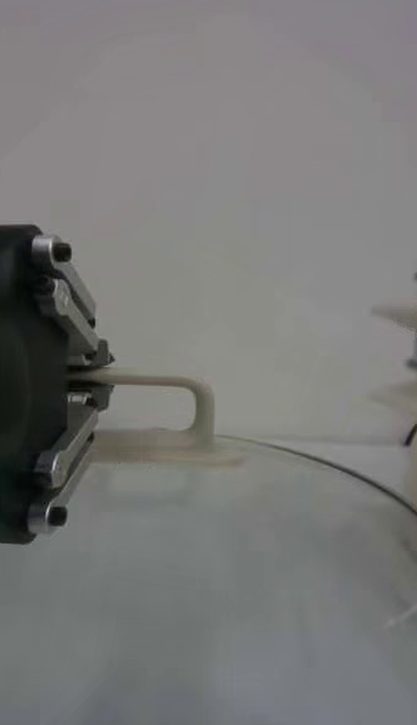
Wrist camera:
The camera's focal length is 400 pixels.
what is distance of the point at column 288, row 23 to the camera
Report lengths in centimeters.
about 54.1 centimetres
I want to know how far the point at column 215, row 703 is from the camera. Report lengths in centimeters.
about 18.8 centimetres
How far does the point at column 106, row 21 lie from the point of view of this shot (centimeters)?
about 55.8 centimetres
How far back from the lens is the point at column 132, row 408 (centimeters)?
about 59.7 centimetres
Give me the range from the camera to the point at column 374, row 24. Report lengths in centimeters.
about 53.3 centimetres
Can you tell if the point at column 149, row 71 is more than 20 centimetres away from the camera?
yes
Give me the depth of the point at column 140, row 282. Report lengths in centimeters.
about 58.4 centimetres
